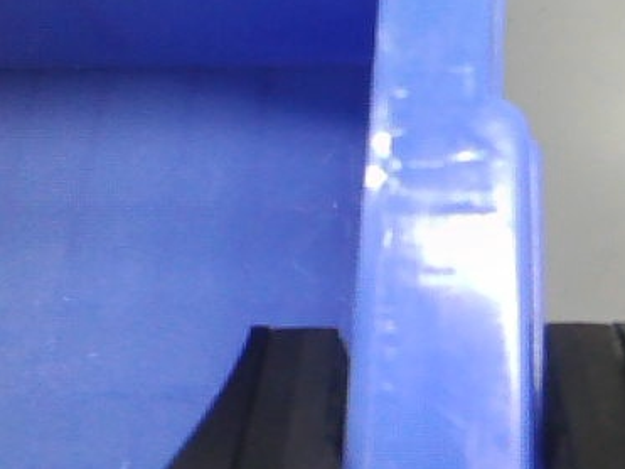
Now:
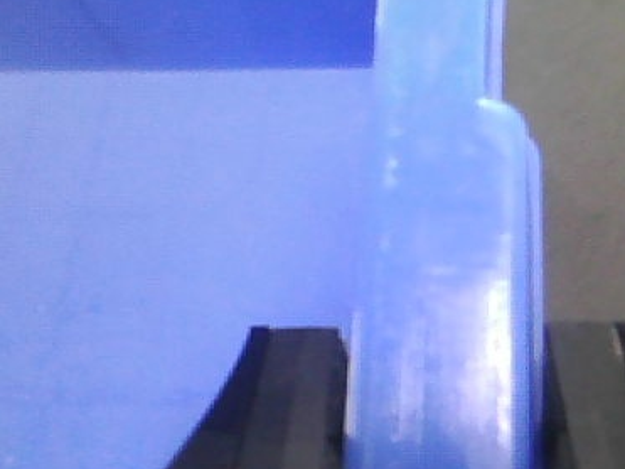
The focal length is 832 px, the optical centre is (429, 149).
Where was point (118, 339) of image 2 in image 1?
[118, 336]
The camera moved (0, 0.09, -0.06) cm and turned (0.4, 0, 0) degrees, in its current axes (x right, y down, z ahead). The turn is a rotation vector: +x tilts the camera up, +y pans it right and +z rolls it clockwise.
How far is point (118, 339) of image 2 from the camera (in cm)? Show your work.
In image 1: (118, 336)
Lens distortion: small
Without the rotation = (118, 336) rotated by (-0.4, 0, 0) degrees = (118, 342)
Disparity in y = 342 - 339 = 3 px, too small to triangulate
Estimated depth ≈ 27.9 cm
